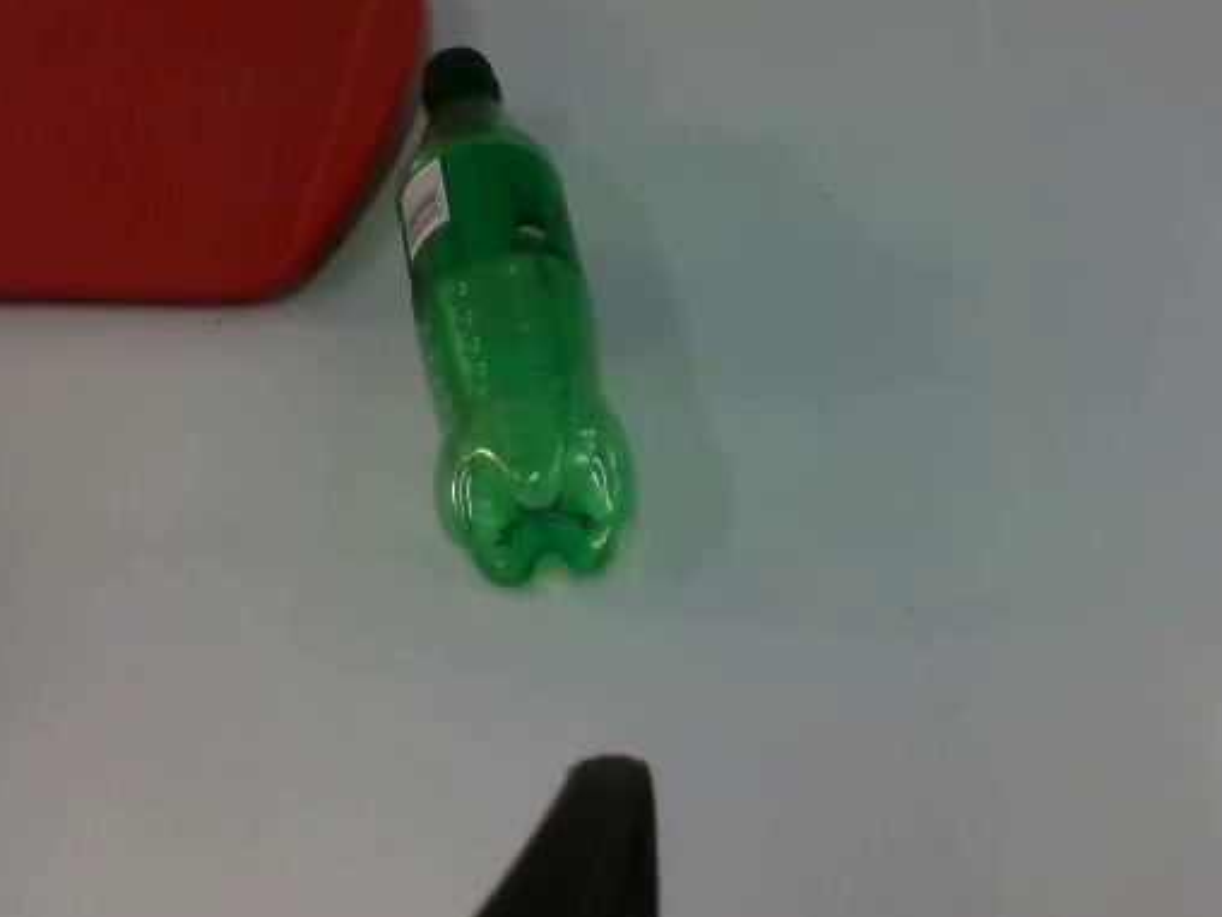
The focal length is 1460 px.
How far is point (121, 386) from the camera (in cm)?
53.4
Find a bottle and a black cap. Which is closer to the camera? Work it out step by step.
Bottle: pixel (532, 480), depth ≈ 44.7 cm
Black cap: pixel (458, 71), depth ≈ 58.0 cm
Depths: 44.7 < 58.0
Closer to the camera: bottle
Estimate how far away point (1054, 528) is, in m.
0.488
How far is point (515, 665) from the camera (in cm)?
45.7
